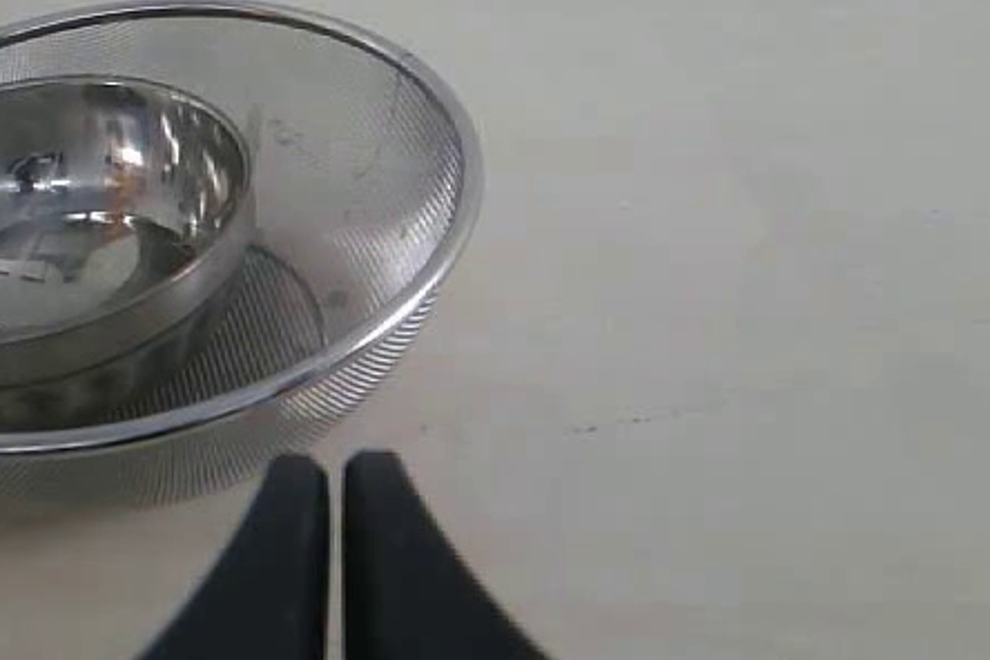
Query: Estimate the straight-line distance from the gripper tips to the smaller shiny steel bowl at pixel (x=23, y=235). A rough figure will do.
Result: 0.24 metres.
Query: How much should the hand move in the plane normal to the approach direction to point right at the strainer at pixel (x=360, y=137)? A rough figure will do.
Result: Right by 0.01 metres / down by 0.02 metres.
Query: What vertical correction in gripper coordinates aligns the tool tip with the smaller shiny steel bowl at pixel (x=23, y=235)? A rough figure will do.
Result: Down by 0.04 metres.
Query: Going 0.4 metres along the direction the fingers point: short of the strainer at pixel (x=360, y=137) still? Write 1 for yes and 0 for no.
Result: 0
